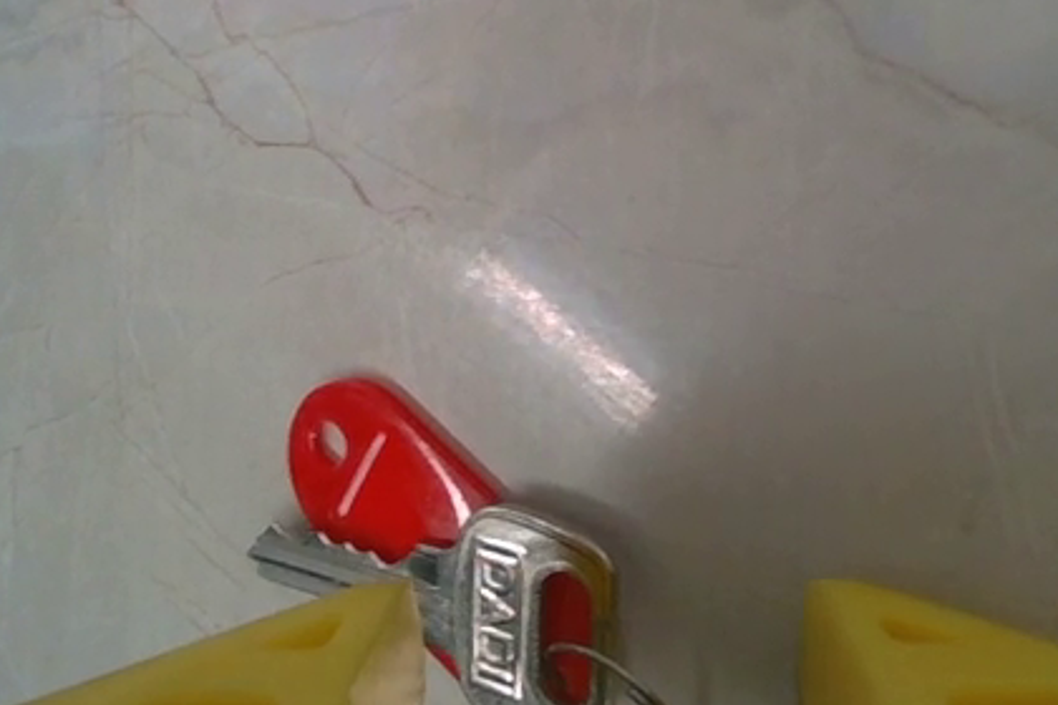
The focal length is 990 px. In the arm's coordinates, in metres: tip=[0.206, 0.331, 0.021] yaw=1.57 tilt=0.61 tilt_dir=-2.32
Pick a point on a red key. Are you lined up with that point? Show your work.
Red key: at (381, 477)
Spot straight below the gripper: (652, 593)
Error right in the picture ≈ -0.034 m
Error up in the picture ≈ 0.009 m
Picture right, in the arm's axes = (cos(yaw), sin(yaw)) = (cos(1.57), sin(1.57)) = (0.001, 1.000)
Picture up, in the arm's axes = (-sin(yaw), cos(yaw)) = (-1.000, 0.001)
Move = error right * picture right + error up * picture up = -0.034 * (0.001, 1.000) + 0.009 * (-1.000, 0.001) = (-0.009, -0.034) m
Target = tip + move = (0.206, 0.331) + (-0.009, -0.034) = (0.197, 0.297) m
Length of the move = sqrt((-0.009)^2 + (-0.034)^2) = 0.035 m
Lined up (within 0.02 m)? 0.035 >= 0.02, so no
